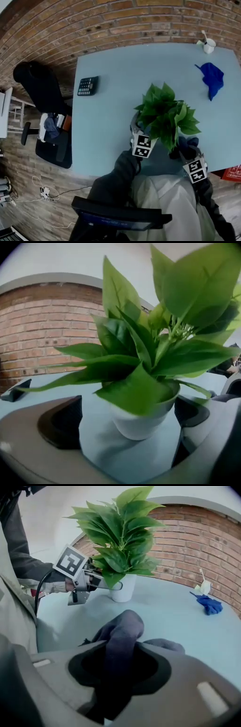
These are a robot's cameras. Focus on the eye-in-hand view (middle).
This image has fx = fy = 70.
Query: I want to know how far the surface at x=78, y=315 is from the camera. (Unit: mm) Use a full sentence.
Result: The surface at x=78, y=315 lies at roughly 433 mm from the camera.
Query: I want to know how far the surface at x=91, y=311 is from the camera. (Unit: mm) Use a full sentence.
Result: The surface at x=91, y=311 lies at roughly 468 mm from the camera.
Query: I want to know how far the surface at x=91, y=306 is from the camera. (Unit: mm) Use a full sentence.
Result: The surface at x=91, y=306 lies at roughly 460 mm from the camera.
